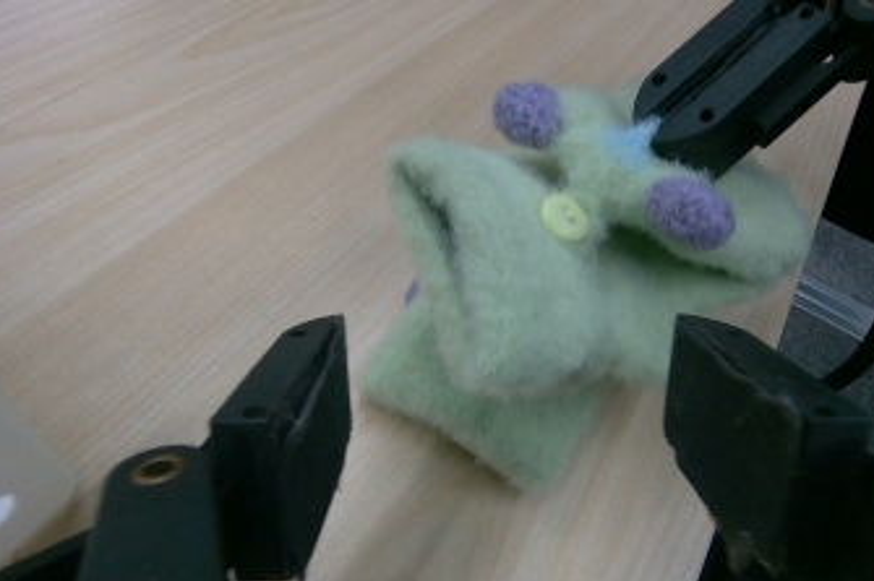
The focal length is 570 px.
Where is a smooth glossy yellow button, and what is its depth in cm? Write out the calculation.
Pixel: (567, 217)
Opposite edges: (547, 198), (584, 235)
Apparent size = sqrt((584 - 547)**2 + (235 - 198)**2) = 52 px
Actual size ~ 1.1 cm
Depth = focal length * actual size / apparent size = 570 * 1.1 / 52 = 12.1 cm
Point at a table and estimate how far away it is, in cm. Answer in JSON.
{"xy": [173, 168], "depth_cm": 19.6}
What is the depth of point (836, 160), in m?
0.277
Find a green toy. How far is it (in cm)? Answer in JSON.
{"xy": [564, 313], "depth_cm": 11.1}
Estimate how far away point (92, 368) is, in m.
0.150
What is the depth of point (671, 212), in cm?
11.0
